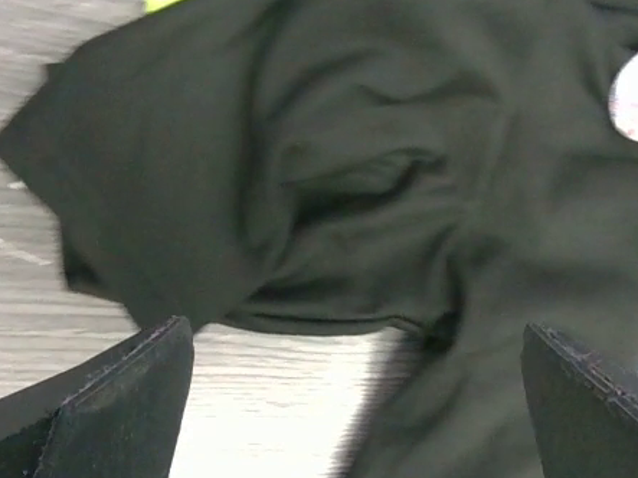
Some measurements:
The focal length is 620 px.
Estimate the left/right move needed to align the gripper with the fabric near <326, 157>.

Approximately 1.0 cm to the left.

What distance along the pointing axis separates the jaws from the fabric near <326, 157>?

About 8.5 cm along the axis.

